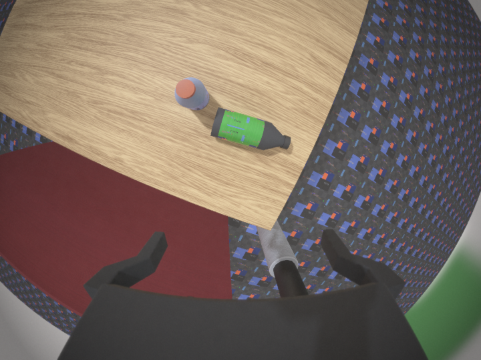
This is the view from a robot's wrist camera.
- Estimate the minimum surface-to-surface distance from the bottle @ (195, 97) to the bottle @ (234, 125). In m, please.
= 0.027
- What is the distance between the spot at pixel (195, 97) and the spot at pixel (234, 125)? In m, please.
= 0.100
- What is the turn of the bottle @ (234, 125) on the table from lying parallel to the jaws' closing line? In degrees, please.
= 18
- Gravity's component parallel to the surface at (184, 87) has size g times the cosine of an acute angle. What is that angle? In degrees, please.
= 90
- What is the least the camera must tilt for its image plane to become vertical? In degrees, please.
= 73
